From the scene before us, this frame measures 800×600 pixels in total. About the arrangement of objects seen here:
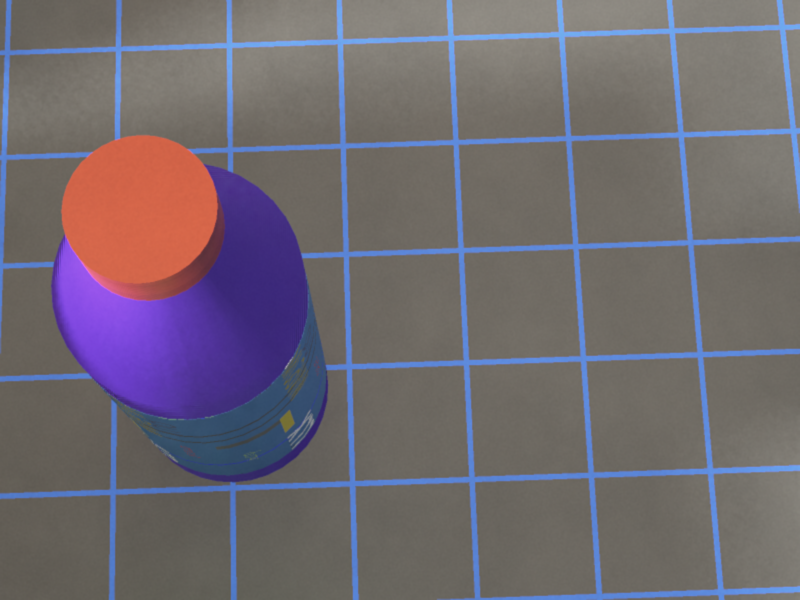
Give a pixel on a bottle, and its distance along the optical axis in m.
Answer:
(190, 308), 0.316 m

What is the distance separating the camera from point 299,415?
41.5 cm

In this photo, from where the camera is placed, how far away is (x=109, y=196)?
0.974 feet

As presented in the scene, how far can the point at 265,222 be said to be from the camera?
0.34 m

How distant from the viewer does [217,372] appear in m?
0.33

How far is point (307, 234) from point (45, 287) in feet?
0.27

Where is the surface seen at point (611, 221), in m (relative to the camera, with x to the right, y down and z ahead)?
(0.066, -0.024, 0.477)

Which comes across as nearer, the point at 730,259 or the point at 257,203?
the point at 257,203

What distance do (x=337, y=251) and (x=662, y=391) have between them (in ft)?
0.35

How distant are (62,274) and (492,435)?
166 mm

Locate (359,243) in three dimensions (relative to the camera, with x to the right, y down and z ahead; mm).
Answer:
(-13, -17, 475)

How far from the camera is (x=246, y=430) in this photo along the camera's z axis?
15.15 inches

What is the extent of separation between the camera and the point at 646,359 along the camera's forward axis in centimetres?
46.6

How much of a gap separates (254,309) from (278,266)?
12mm

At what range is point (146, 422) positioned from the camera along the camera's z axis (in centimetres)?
37.3

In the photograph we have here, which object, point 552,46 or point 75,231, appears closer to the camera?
point 75,231

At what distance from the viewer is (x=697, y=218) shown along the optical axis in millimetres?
478
